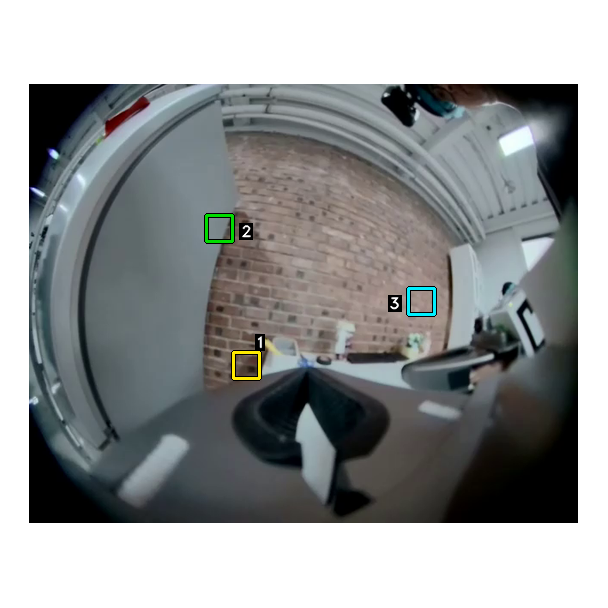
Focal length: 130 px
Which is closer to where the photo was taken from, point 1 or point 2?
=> point 2
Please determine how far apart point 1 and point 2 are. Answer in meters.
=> about 0.66 metres
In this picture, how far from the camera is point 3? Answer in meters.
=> about 0.86 metres
